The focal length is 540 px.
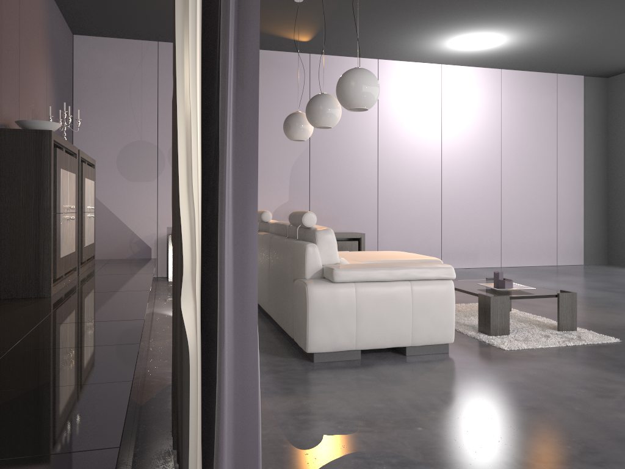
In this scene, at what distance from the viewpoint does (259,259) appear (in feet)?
14.8

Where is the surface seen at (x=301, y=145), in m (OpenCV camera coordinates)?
(-0.15, -0.85, 7.36)

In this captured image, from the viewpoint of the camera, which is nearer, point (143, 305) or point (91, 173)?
point (143, 305)

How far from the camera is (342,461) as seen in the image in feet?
6.11

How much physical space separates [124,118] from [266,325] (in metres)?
3.94

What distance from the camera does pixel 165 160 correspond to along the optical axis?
22.6 feet

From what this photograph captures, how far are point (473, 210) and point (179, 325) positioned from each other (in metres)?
7.28

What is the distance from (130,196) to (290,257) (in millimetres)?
4037

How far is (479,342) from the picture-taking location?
3529 millimetres

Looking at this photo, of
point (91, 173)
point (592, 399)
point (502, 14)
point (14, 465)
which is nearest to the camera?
point (14, 465)

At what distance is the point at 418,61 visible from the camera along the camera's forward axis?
7.77 metres

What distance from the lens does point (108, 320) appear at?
9.04 feet

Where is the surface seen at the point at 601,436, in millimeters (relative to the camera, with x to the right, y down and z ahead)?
(1109, 876, 2074)

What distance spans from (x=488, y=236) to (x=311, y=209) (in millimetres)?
2782

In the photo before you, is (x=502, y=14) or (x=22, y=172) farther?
(x=502, y=14)

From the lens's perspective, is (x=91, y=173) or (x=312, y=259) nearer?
(x=312, y=259)

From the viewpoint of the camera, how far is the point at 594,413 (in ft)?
7.56

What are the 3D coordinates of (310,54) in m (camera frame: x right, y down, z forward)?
(-0.02, -2.10, 7.40)

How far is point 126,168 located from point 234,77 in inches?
227

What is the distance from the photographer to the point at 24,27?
436 centimetres

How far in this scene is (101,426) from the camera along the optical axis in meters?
1.41

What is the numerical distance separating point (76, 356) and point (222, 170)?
1.19 m

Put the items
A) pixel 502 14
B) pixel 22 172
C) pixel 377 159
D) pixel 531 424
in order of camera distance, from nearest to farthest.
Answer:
pixel 531 424 < pixel 22 172 < pixel 502 14 < pixel 377 159
